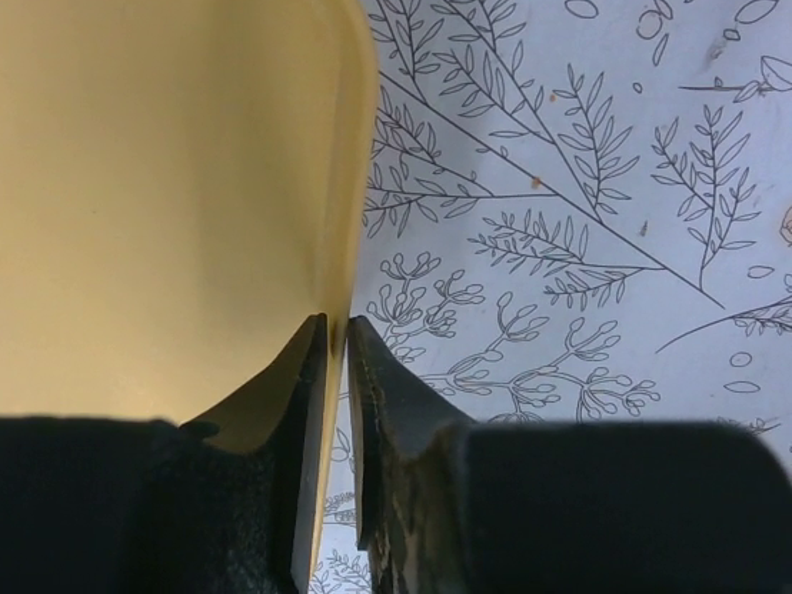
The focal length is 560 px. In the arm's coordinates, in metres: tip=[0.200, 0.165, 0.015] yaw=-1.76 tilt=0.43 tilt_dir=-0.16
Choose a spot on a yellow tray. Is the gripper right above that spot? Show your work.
Yellow tray: at (126, 99)
Spot straight below the gripper: (337, 313)
Gap right in the picture: about -0.050 m
Gap up in the picture: about 0.059 m
Picture right, in the arm's axes = (cos(yaw), sin(yaw)) = (cos(-1.76), sin(-1.76)) = (-0.188, -0.982)
Picture up, in the arm's axes = (-sin(yaw), cos(yaw)) = (0.982, -0.188)
Move = gap right * picture right + gap up * picture up = -0.050 * (-0.188, -0.982) + 0.059 * (0.982, -0.188) = (0.067, 0.038) m
Goal = tip + move = (0.200, 0.165) + (0.067, 0.038) = (0.267, 0.203) m
Length of the move = sqrt(0.067^2 + 0.038^2) = 0.077 m
Lined up (within 0.02 m)? 0.077 >= 0.02, so no
